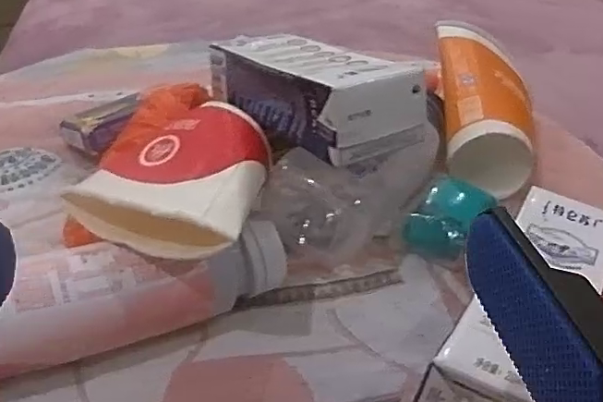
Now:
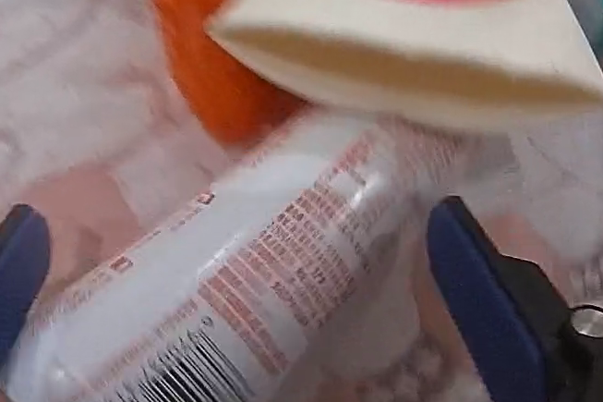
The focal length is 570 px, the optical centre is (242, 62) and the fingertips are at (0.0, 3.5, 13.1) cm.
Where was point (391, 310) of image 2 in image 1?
[146, 385]
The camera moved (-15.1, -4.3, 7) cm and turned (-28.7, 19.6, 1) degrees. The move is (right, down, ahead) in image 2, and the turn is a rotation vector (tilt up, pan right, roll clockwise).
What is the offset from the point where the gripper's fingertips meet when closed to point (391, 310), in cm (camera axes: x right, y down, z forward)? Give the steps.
Match in image 1: (146, 385)
Lens distortion: noticeable, but triangulation still works here
With the camera's turn undone = (146, 385) rotated by (28.7, -19.6, -1) degrees = (-45, 88)
Disparity in x = -45 - 391 = -436 px
Pixels from centre = -45 - 242 = -287 px
Depth = (focal length * move right - pixels from centre * move ahead) / disparity = (570 * (-15.1) - (-287) * 7) / (-436) = (-8607 - (-2009)) / (-436) = -6598 / (-436) = 15.1 cm
Right of the camera ~ 4.4 cm
Down from the camera ~ 7.2 cm
From the fingertips = (right, down, depth) - fingertips = (4.4, 7.2, 15.1) - (0.0, 3.5, 13.1) = (4.4, 3.7, 2.0) cm
Would closing now pinch that exact spot? no
